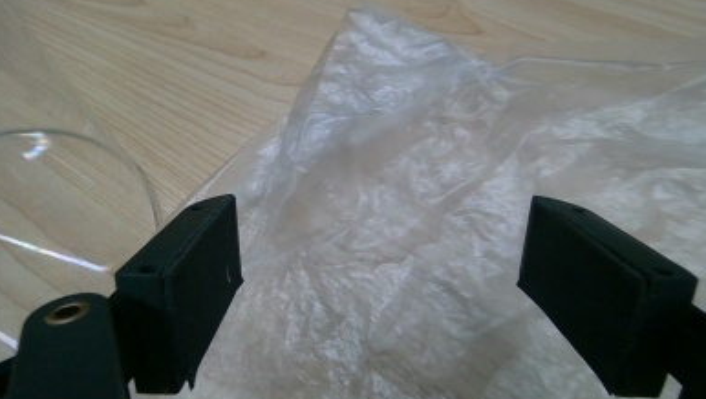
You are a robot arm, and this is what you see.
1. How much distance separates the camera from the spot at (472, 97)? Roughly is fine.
163 millimeters
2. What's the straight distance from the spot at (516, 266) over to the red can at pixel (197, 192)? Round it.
red can not visible
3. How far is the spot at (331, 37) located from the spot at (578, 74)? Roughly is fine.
109 millimeters
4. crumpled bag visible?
yep
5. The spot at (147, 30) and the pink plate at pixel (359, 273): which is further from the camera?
no pink plate visible
